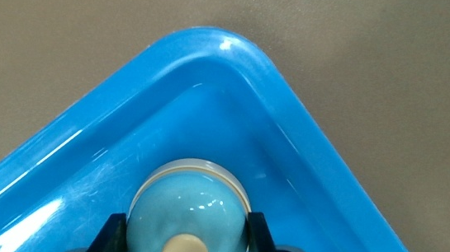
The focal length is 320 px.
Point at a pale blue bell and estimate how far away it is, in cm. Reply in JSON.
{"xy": [187, 229], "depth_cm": 13.5}
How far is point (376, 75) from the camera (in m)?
0.169
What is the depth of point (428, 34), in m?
0.166
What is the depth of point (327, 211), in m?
0.154
